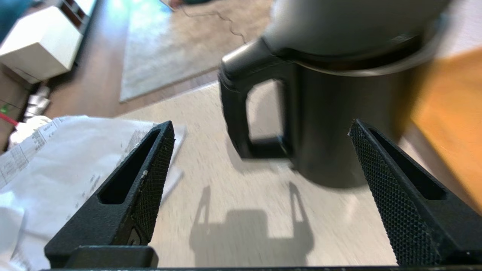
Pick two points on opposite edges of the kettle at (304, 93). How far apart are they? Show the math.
Real span ≈ 14.1 cm
Endpoints: (220, 93), (417, 93)
Apparent span = 417 - 220 = 197 px
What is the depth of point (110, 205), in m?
0.073
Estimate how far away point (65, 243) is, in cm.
6.2
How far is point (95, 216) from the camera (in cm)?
6.9
